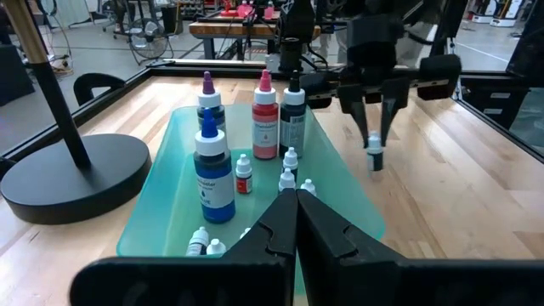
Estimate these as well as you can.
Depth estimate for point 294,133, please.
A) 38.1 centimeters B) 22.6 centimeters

A

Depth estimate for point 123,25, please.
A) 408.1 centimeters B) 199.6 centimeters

A

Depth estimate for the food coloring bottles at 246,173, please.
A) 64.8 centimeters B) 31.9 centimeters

B

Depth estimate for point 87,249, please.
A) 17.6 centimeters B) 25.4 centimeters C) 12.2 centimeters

B

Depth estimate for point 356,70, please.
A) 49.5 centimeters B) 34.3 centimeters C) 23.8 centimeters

B

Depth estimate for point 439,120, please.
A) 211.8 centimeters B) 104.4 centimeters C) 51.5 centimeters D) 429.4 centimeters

C

